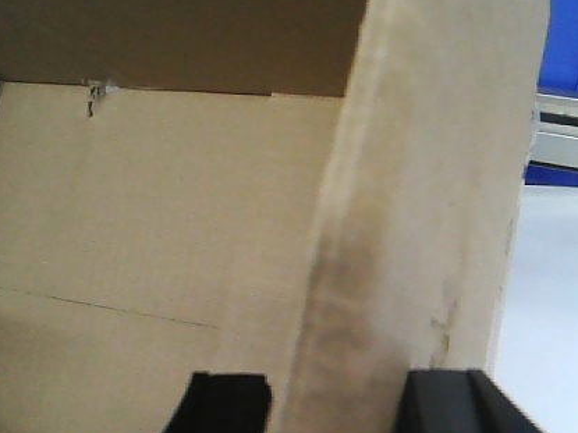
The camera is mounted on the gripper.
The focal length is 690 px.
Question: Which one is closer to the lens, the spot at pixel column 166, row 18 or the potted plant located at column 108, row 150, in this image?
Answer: The camera can't see the potted plant from here.

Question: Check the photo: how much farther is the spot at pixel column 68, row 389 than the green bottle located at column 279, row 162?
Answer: I'd need a view that shows the green bottle, and this one doesn't.

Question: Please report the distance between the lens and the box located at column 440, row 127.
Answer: Approximately 11.3 centimeters

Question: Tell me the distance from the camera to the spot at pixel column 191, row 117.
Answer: Approximately 39.2 centimeters

